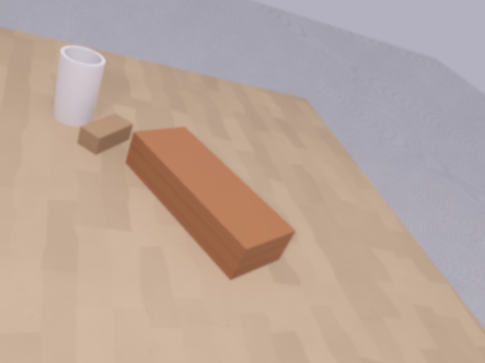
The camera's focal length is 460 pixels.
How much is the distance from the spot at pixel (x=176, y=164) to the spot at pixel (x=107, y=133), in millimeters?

about 106mm

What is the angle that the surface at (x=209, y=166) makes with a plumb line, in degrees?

about 90°

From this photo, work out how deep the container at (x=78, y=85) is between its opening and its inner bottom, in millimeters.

about 84mm

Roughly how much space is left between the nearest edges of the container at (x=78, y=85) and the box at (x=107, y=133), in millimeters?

about 22mm

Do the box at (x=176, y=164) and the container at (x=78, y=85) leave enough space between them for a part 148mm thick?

no

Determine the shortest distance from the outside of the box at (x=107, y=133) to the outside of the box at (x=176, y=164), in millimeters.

about 31mm

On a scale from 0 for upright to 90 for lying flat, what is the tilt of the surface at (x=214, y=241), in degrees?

about 0°

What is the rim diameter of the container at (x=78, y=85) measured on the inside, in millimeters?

about 46mm

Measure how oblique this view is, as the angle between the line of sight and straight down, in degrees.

about 60°

